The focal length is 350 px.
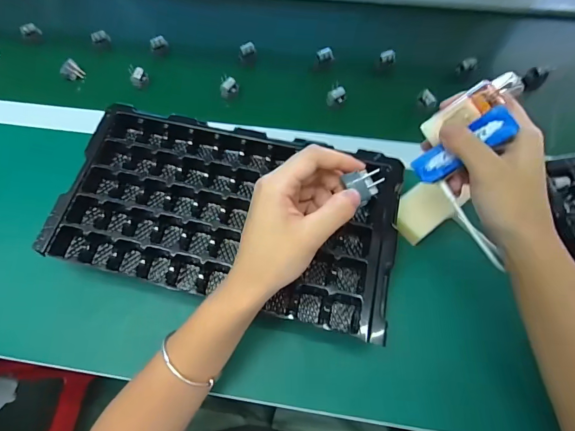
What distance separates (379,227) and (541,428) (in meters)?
0.23

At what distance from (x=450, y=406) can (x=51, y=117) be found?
781mm

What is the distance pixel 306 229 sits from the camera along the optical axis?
25.6 cm

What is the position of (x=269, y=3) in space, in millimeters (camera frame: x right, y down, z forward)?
(-47, -514, 847)

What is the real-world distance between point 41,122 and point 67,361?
1.403ft

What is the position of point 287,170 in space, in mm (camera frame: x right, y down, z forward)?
(-1, -33, 261)

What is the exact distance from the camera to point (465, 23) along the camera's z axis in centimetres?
73.2

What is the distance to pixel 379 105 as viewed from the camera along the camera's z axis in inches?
35.33

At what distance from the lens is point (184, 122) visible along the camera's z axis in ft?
1.37

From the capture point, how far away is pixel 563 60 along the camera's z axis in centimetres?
61.8

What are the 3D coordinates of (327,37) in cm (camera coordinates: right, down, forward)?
(9.6, -44.2, 87.9)

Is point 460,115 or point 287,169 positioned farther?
point 460,115

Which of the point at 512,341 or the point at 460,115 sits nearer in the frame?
the point at 460,115

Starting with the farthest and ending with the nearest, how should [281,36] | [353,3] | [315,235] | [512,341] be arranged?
[281,36]
[353,3]
[512,341]
[315,235]

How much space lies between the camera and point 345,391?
387mm

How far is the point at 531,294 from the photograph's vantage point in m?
0.31

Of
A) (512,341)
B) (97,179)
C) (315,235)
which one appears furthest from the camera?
(97,179)

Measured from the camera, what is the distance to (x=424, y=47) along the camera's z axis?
804 mm

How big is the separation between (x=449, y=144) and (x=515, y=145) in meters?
0.05

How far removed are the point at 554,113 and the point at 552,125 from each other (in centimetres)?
2.0

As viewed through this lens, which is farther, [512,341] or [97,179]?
[97,179]

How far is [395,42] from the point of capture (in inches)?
32.72

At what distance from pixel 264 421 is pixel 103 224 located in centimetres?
36.4
